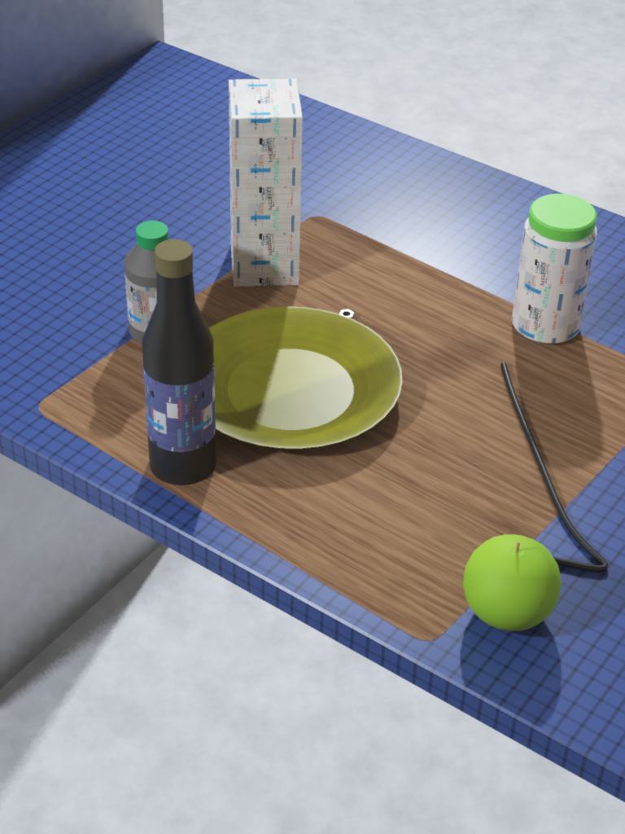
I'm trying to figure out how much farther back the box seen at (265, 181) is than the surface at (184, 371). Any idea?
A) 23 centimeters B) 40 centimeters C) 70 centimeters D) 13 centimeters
A

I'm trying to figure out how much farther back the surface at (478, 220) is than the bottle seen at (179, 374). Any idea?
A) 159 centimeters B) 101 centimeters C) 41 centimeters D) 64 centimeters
C

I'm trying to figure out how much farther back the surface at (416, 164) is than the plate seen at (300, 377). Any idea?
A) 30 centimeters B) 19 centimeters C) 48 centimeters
A

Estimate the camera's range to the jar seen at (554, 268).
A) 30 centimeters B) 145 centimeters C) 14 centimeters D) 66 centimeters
B

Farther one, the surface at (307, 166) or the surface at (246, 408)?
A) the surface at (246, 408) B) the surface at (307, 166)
B

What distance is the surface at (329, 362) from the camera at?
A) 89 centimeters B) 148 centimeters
B

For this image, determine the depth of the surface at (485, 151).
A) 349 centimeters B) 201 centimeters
A

